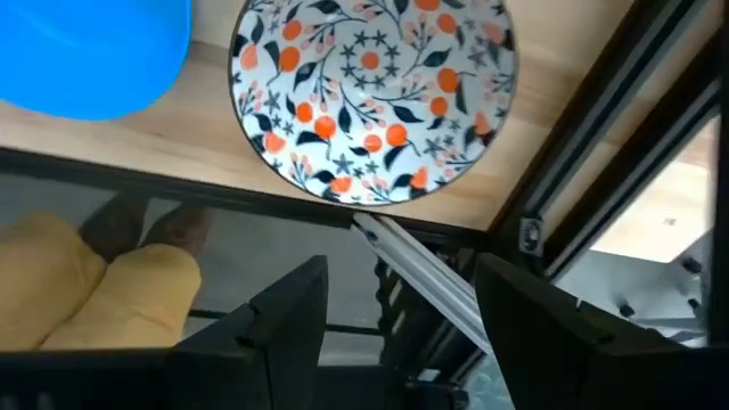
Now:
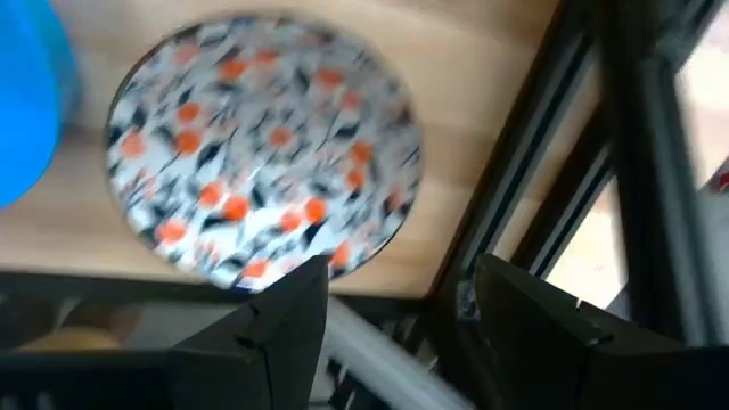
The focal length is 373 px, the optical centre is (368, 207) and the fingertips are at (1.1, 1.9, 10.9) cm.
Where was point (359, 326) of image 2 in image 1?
[420, 254]
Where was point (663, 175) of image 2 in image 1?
out of view
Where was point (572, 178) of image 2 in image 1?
[660, 123]
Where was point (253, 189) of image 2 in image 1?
[341, 110]
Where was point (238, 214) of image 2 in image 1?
[328, 132]
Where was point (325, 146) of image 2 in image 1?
[412, 72]
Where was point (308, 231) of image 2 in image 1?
[390, 153]
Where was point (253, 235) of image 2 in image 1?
[340, 152]
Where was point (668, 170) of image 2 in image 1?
out of view
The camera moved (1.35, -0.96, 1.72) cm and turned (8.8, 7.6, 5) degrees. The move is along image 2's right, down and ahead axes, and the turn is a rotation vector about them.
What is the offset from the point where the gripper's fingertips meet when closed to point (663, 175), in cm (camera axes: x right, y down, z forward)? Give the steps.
Same point in image 1: out of view, so can't triangulate
Estimated depth: about 12.8 cm
Right of the camera: about 10.3 cm
Down from the camera: about -1.1 cm
Offset = (right, down, depth) - fingertips = (10.3, -1.1, 12.8) - (1.1, 1.9, 10.9) = (9.2, -3.0, 1.9) cm
Between the fingers? no
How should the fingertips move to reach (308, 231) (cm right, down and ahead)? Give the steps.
Same point in image 1: (390, 153)
Lens distortion: small
Without the rotation = (390, 153) rotated by (-8.8, -7.6, -5) degrees = (338, 211)
Shift in x = 338 - 308 = 30 px
Pixels from centre = 338 - 368 = -30 px
Depth = (focal length * move right - pixels from centre * move ahead) / shift = (373 * 1.35 - (-30) * 1.72) / 30 = (503.55 - (-51.6)) / 30 = 555.15 / 30 = 18.5 cm
Right of the camera = (x - centre x) * depth / focal length = (308 - 368) * 18.5 / 373 = -3.0 cm
Down from the camera = (y - centre y) * depth / focal length = (231 - 207) * 18.5 / 373 = 1.2 cm
Offset = (right, down, depth) - fingertips = (-3.0, 1.2, 18.5) - (1.1, 1.9, 10.9) = (-4.1, -0.7, 7.6) cm
Between the fingers? no
